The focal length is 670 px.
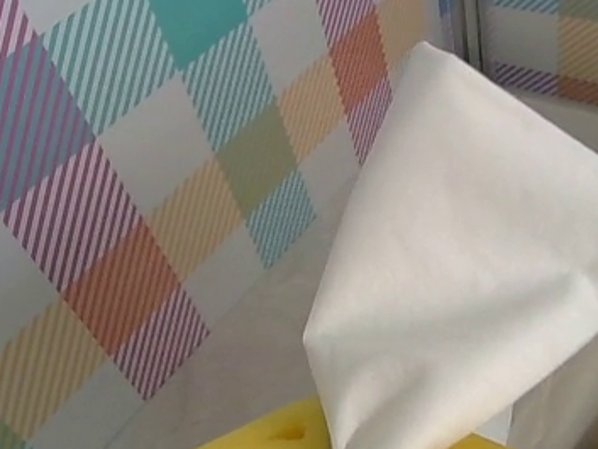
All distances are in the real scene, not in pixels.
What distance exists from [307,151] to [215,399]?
0.864ft

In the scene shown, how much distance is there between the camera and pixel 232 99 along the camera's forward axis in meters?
0.597

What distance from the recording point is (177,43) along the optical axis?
0.529m

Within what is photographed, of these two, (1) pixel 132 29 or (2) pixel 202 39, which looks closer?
(1) pixel 132 29

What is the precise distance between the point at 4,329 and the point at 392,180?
477 mm

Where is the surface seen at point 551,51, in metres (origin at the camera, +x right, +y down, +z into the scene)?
(0.325, -0.223, 0.825)

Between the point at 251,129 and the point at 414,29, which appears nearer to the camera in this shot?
the point at 251,129

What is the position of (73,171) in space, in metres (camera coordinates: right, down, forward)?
(-0.164, -0.039, 0.497)

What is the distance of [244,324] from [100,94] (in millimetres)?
280

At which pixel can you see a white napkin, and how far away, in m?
(490, 268), 0.077 m

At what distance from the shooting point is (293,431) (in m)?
0.082

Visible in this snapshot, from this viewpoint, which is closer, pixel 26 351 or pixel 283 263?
pixel 26 351

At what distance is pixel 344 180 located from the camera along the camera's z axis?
30.55 inches

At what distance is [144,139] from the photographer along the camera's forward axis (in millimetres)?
537

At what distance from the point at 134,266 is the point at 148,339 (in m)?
0.078

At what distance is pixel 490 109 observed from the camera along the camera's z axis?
8.0 centimetres

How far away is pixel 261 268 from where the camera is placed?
2.315ft

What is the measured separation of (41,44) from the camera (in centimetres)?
44.6
